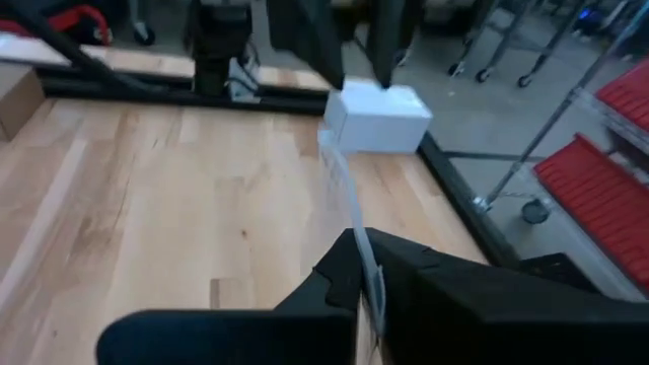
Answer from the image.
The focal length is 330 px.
Farther one, the surface at [412, 303] or the surface at [597, 199]? The surface at [597, 199]
what depth is the surface at [589, 174] at Approx. 116.1 centimetres
The surface at [356, 172] or the surface at [345, 38], which one's closer? The surface at [345, 38]
